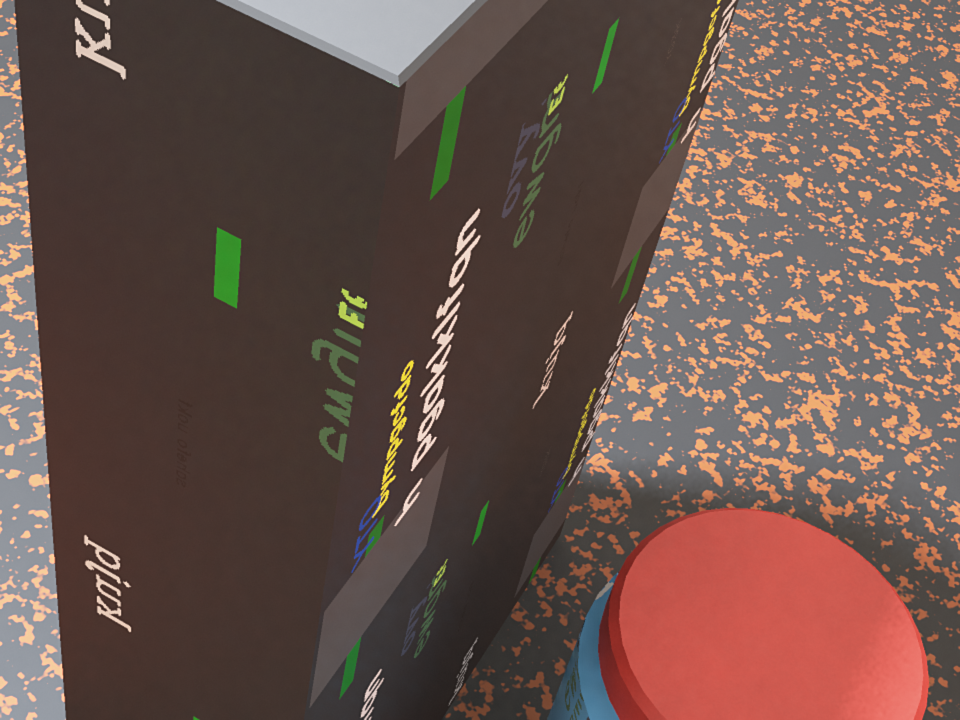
Between the spot at pixel (x=229, y=712) and the spot at pixel (x=533, y=512), the one that lies farther from the camera is the spot at pixel (x=533, y=512).
Of the two, the spot at pixel (x=266, y=630) and the spot at pixel (x=562, y=442), the farther is the spot at pixel (x=562, y=442).
The estimated depth of the spot at pixel (x=649, y=293) from the camera is 23 inches.
The camera's distance to the spot at pixel (x=249, y=707) comes out to 12 inches.
Seen from the camera, the spot at pixel (x=273, y=300) lies at a depth of 9 inches.
Between the spot at pixel (x=562, y=442) and the spot at pixel (x=649, y=293), the distance is 7 inches.
